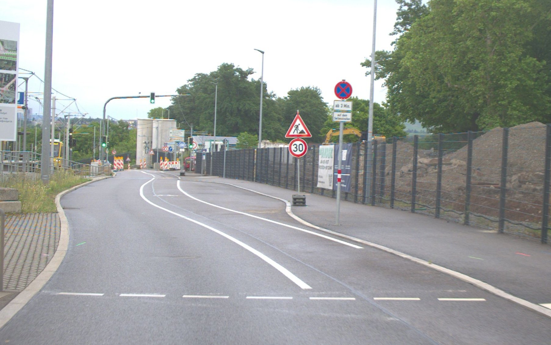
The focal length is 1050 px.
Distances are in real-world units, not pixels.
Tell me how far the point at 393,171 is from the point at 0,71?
40.1 feet

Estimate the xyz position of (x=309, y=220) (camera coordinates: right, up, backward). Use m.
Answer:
(0.80, -1.12, -24.88)

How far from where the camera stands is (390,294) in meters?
11.7

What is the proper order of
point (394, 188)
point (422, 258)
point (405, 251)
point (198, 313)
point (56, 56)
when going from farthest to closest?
point (56, 56) > point (394, 188) > point (405, 251) > point (422, 258) > point (198, 313)

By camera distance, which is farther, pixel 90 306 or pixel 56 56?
pixel 56 56

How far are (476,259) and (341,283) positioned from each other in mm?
3444

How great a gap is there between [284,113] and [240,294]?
2154cm

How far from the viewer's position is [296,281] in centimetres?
1286

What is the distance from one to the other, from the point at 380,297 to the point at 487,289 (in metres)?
1.46

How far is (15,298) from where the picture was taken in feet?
36.0

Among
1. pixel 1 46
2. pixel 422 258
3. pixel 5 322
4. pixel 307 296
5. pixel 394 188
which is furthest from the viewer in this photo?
pixel 394 188

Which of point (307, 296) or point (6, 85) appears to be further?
point (6, 85)

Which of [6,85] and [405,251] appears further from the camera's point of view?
[6,85]

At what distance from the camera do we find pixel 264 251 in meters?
17.0

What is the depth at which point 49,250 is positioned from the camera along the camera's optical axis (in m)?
16.6

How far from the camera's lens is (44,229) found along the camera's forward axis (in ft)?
67.9

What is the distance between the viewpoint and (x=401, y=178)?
30.8 metres

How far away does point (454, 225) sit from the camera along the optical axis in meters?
23.0

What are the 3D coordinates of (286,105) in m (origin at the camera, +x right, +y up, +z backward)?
(0.36, 2.07, -32.81)

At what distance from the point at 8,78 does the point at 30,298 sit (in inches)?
644

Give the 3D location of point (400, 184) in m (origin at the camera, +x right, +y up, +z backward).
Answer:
(3.70, -0.36, -30.87)

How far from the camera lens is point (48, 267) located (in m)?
14.0

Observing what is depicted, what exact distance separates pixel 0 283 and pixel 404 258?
641 cm
